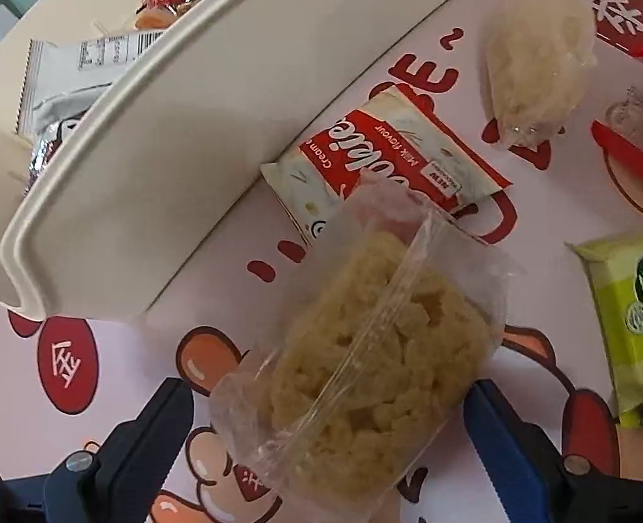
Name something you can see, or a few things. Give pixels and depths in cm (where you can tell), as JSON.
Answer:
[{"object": "white bin", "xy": [226, 101], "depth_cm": 12.4}, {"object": "red-and-white cookie packet", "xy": [383, 170]}, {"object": "clear-wrapped yellow puffed cake", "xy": [377, 364]}]

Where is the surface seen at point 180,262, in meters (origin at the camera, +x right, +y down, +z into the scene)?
(-0.062, 0.000, 0.162)

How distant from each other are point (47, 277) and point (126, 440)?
0.211ft

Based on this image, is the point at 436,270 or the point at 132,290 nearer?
the point at 436,270

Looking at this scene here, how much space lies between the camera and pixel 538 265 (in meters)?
0.130

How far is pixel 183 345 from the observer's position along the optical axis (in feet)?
0.516

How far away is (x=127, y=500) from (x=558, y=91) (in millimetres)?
174

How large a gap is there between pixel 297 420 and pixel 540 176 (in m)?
0.132

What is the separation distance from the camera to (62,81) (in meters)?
0.143

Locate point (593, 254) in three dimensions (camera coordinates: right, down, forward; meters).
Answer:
(0.102, -0.004, 0.119)

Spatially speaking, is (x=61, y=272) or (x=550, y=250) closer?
(x=61, y=272)

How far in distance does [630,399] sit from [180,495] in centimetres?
18.6

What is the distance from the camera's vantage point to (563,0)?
0.109 meters

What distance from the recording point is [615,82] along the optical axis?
0.142 meters

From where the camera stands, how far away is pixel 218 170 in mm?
145

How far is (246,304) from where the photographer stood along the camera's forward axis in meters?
0.155

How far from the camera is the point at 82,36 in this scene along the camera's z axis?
0.231 meters

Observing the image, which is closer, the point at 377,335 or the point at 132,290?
the point at 377,335
